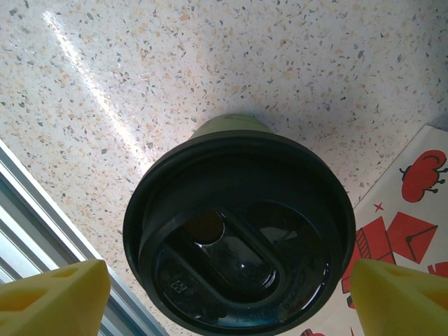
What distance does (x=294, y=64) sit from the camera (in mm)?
181

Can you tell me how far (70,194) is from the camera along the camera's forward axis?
0.717 feet

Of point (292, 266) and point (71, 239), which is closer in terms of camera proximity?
point (292, 266)

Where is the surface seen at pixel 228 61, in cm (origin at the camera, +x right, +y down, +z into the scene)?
(0.2, -7.2, 18.0)

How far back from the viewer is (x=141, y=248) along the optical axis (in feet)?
0.291

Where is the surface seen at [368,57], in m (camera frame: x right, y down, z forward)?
(0.095, -0.075, 0.179)

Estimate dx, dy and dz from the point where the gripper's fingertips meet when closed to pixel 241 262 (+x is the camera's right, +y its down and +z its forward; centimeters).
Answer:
(0.5, -0.2, 0.4)

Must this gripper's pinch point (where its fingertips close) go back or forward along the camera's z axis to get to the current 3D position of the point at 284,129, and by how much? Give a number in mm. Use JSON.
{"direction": "forward", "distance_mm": 105}

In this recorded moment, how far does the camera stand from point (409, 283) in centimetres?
7.1

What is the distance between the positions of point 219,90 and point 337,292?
6.52 inches

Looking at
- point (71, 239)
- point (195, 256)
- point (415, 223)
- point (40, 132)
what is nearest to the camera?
point (195, 256)

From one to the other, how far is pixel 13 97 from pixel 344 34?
227 millimetres

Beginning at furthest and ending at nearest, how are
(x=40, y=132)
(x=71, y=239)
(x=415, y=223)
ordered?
(x=71, y=239) > (x=40, y=132) > (x=415, y=223)

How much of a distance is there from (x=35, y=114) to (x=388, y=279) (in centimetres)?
22.7

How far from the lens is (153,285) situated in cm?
9.5

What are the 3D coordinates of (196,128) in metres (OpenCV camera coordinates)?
(-0.021, -0.030, 0.198)

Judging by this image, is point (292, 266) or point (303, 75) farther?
point (303, 75)

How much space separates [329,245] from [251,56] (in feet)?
0.441

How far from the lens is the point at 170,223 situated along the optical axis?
0.081m

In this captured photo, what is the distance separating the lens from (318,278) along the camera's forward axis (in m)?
0.097

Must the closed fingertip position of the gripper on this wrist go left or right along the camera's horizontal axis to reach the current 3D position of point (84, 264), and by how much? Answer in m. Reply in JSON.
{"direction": "left", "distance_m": 0.045}

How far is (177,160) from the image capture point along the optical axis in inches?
3.58

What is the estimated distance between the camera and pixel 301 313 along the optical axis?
0.102m

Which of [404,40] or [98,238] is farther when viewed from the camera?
[98,238]

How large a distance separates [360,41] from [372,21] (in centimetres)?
1.3

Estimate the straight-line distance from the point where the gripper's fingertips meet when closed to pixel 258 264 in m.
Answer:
0.011

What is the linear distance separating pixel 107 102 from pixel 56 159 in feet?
0.208
